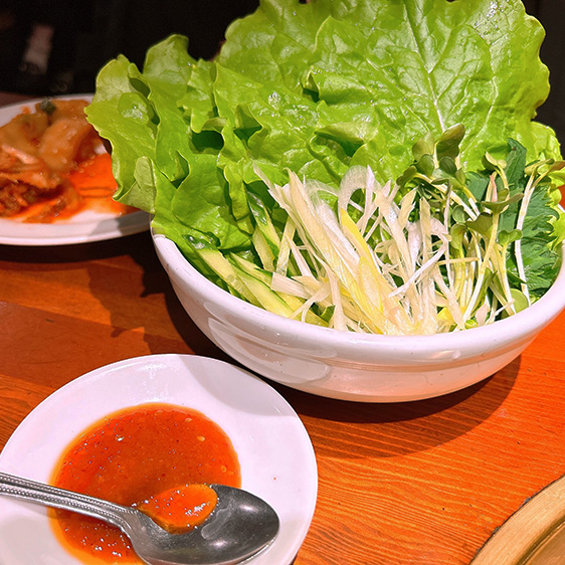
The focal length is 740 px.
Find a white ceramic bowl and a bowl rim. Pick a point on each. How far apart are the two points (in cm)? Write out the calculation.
White ceramic bowl: pixel (362, 352), depth ~ 26.5 cm
Bowl rim: pixel (381, 340), depth ~ 26.5 cm
Gap in the image plane ~ 0.8 cm
Depth gap = 26.5 - 26.5 = 0.0 cm
Total distance = sqrt(gap in the image plane**2 + depth gap**2) = sqrt(0.8**2 + 0.0**2) = 0.8 cm
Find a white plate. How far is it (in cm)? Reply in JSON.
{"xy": [176, 385], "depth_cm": 31.5}
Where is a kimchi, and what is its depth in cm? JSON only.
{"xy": [35, 166], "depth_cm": 44.7}
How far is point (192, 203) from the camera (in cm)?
32.7
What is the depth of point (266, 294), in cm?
31.6
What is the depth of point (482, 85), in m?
0.36
